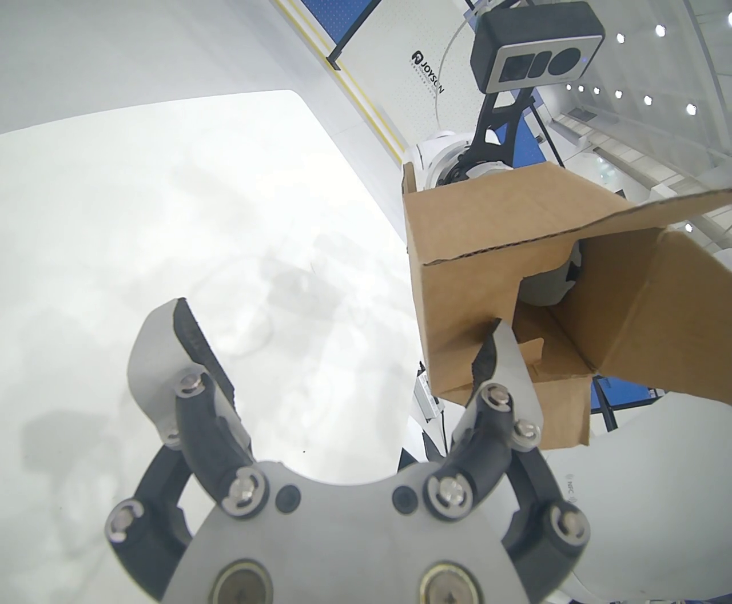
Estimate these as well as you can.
(1) depth check: the spot at pixel (453, 465) vs the carton at (486, 258), which is farther
Solution: the carton at (486, 258)
(2) How far does the spot at pixel (261, 480) lie from the point of view of this shot? No need to be exact. Spell it out.
Solution: six centimetres
(3) For this image, is the camera closer to the spot at pixel (315, 354) or not, when compared with the spot at pixel (585, 420)? Reply YES or NO.
Solution: NO
(4) What's the z-distance of the spot at pixel (443, 35) from the camera? No need to be exact. Spell it out.
Solution: two hundred fourteen centimetres
